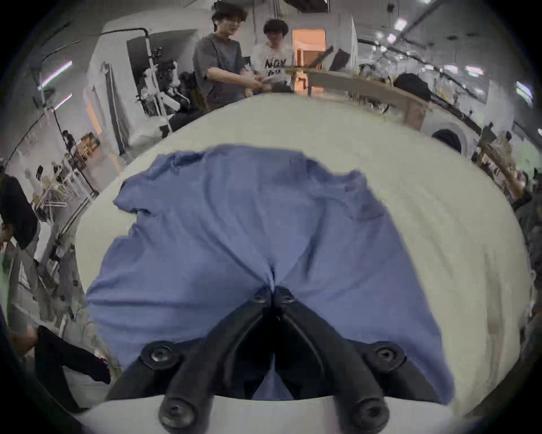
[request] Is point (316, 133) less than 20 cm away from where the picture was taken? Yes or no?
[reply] No
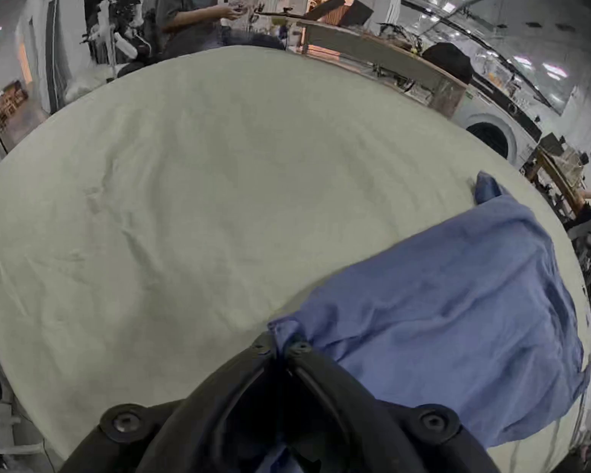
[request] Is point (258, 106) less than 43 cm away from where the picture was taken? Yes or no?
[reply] Yes
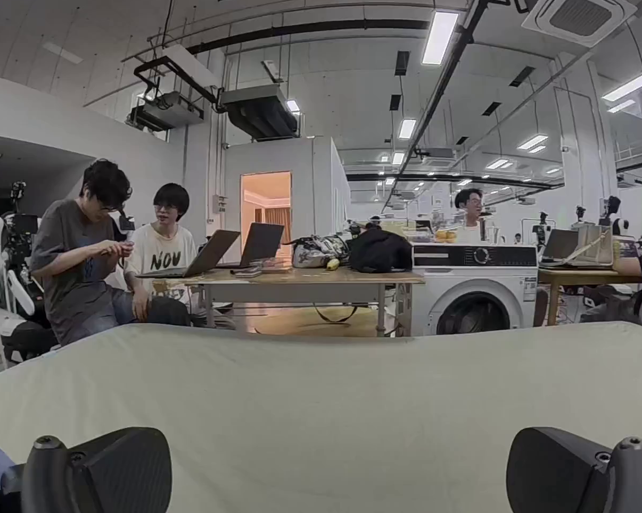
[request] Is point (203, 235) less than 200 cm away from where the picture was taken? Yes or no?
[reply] No
